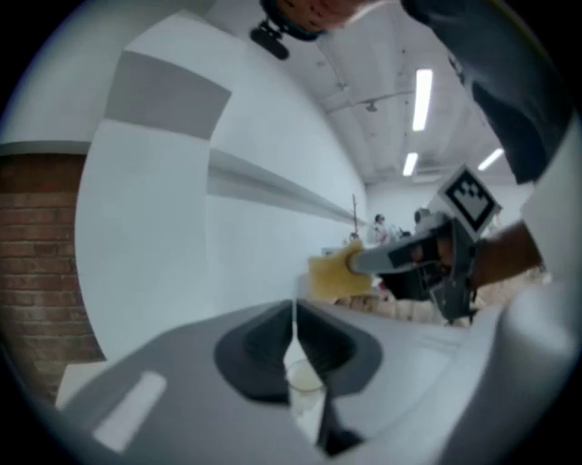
The scrubber at pixel (332, 276) sits 170 mm from the camera.
Checking the spot at pixel (328, 235) against the spot at pixel (314, 177), the one with less depth is the spot at pixel (314, 177).
The camera depth at the spot at pixel (297, 198) is 1207 mm.
Between the spot at pixel (388, 184) and the spot at pixel (271, 155), the one that comes first in depth is the spot at pixel (271, 155).
The range from the camera to the spot at pixel (293, 249) is 1120 mm.
From where the picture was taken, the spot at pixel (292, 173) is about 888 mm away.
A string stretched from the scrubber at pixel (332, 276) to the spot at pixel (388, 184) would measure 5751 mm.
The spot at pixel (293, 249) and the spot at pixel (328, 235) sit about 816 mm from each other.
